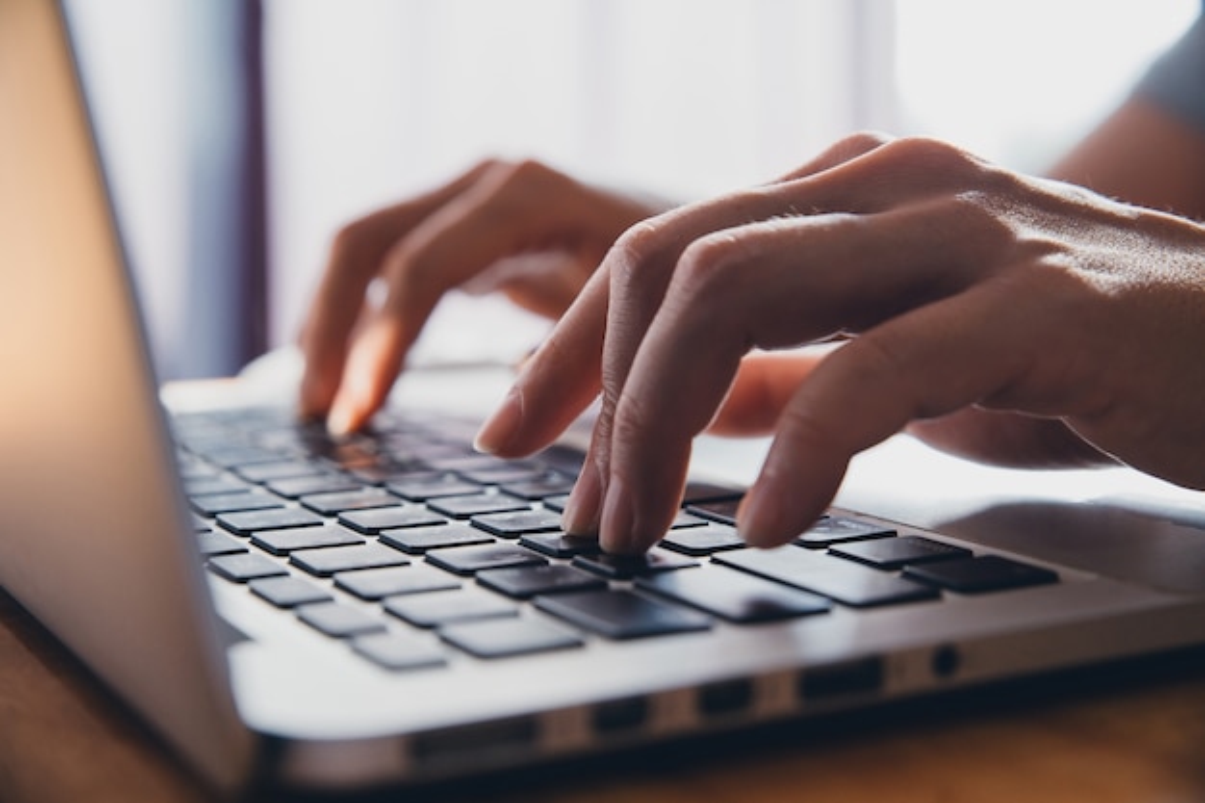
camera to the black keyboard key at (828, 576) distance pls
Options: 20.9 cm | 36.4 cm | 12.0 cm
36.4 cm
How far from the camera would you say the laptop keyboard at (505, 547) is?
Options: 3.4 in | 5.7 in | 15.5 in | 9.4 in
15.5 in
